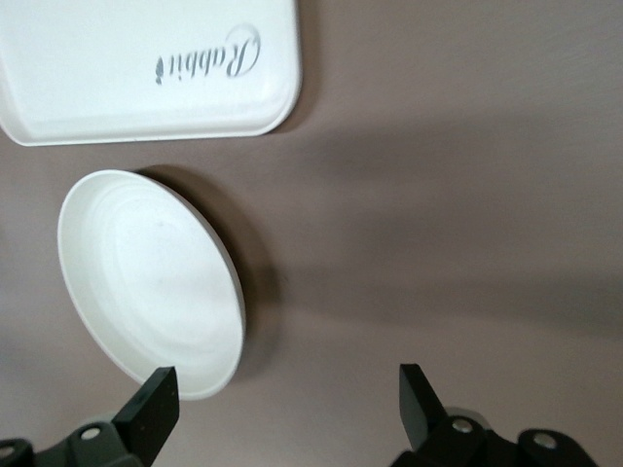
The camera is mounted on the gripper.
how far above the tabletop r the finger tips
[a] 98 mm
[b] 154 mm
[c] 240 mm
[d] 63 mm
[a]
